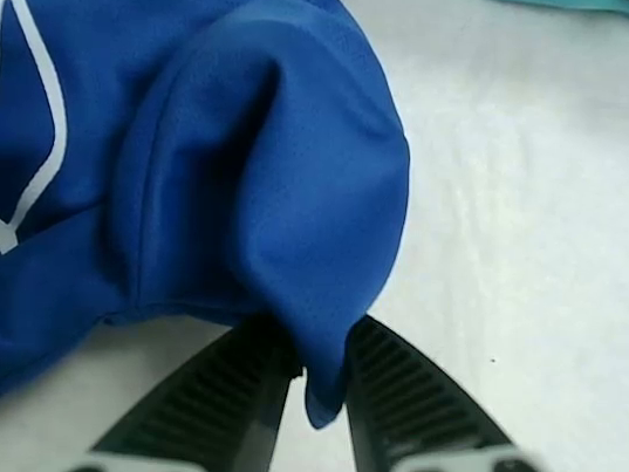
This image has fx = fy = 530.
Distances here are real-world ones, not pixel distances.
The segment joining point (x=303, y=347) and point (x=60, y=101) has a length of 8.3 cm.
Between point (x=178, y=178) and point (x=540, y=380), the object deeper in the scene is point (x=540, y=380).
By my estimate, point (x=432, y=59) is 17.1 cm from the camera.
Relative to the camera, point (x=303, y=347) sits at a depth of 11.5 cm.
The distance from the camera to point (x=60, y=101) comes out to 13.0 cm.
The depth of point (x=66, y=321) is 12.8 cm.
The camera is separated from point (x=320, y=452) by 15.5 cm.
Straight-line distance, point (x=178, y=178) to point (x=540, y=380): 12.3 cm.
